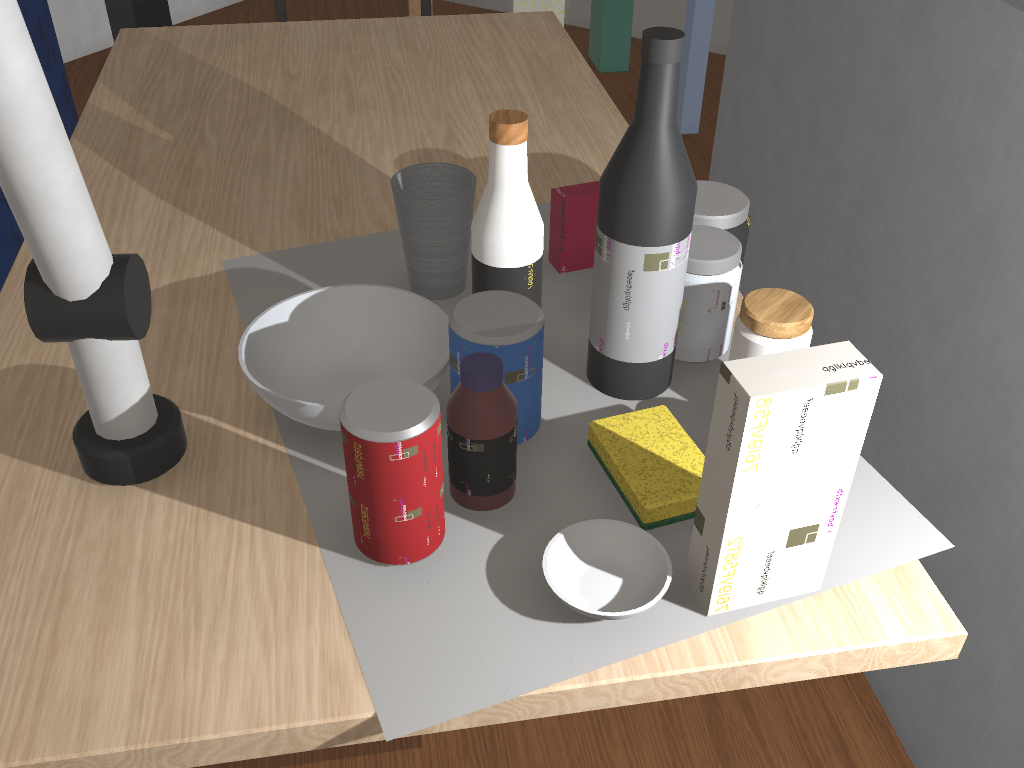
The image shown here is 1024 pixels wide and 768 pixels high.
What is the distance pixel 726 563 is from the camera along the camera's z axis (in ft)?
2.087

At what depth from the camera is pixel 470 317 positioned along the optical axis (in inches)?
29.70

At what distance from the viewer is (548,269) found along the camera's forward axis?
1029mm

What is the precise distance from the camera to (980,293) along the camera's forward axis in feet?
3.804

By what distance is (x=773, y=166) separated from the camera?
5.560 ft

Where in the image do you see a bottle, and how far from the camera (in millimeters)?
(643, 235), 757 millimeters

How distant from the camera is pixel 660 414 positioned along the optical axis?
0.799 m

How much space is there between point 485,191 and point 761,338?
24.6cm

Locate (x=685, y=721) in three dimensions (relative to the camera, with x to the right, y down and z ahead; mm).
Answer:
(257, 500, 1467)

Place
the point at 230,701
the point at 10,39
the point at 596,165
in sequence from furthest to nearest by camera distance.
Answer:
the point at 596,165
the point at 230,701
the point at 10,39

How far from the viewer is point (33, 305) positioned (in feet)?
2.200

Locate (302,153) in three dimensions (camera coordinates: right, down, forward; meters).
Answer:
(-0.265, -0.292, 1.252)

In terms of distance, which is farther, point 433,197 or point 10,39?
point 433,197

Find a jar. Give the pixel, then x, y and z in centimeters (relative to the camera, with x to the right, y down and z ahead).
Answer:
(709, 295), at (16.9, -7.6, 84.7)

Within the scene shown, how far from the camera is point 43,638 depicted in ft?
2.118

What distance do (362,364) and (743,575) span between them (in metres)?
0.395

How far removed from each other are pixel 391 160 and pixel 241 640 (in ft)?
2.437

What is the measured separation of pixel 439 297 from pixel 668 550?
381 mm

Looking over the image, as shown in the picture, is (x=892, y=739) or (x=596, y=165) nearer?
(x=596, y=165)
